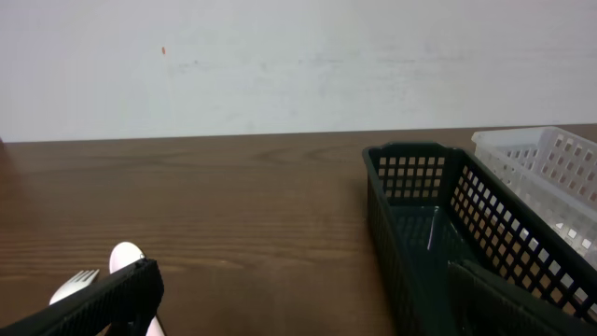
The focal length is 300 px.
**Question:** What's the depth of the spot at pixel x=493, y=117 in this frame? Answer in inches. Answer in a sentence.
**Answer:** The z-distance from the camera to the spot at pixel x=493, y=117 is 25.7 inches.

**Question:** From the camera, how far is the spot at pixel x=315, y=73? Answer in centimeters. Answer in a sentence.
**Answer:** The spot at pixel x=315, y=73 lies at roughly 57.4 centimeters from the camera.

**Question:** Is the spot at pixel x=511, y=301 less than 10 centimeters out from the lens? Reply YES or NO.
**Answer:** YES

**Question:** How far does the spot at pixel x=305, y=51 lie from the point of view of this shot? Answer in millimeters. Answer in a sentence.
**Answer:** The spot at pixel x=305, y=51 lies at roughly 553 millimeters from the camera.

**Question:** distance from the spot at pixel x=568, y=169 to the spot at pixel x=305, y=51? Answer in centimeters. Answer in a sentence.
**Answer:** The spot at pixel x=568, y=169 and the spot at pixel x=305, y=51 sit about 42.5 centimeters from each other.

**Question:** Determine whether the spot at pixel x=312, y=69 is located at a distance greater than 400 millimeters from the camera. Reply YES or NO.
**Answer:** YES

